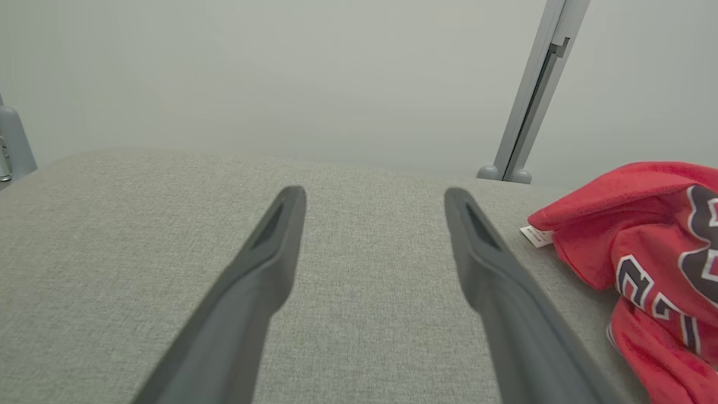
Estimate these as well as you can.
Depth to the spot at <423, 87>, please. Measure in inches.
25.6
Work out how far the spot at <533, 203> is from the spot at <458, 91>. Measure in inches.
12.9
How far does the spot at <470, 265> lie from the point of view of this shot (inches)?
3.2
